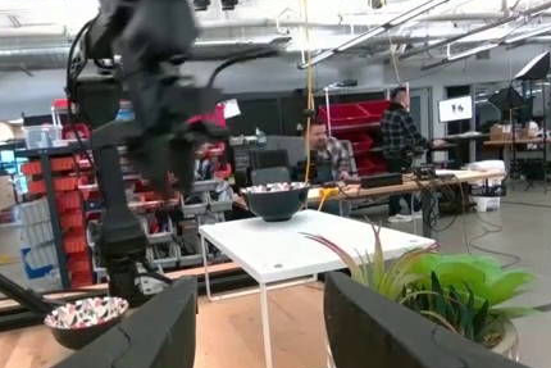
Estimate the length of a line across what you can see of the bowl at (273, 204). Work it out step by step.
Physical size ≈ 9.0 cm
Edges: (249, 207), (303, 202)
Apparent size = √((303 - 249)² + (207 - 202)²) = 54 px
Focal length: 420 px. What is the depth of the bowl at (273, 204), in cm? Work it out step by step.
Distance from the camera = focal length · physical size / apparent size = 420 · 9.0 / 54 = 70.0 cm
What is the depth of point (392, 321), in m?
0.08
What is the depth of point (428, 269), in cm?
29.1
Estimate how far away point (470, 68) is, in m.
5.01
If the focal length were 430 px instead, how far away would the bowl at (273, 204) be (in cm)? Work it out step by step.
Distance from the camera = focal length · physical size / apparent size = 430 · 9.0 / 54 = 71.7 cm
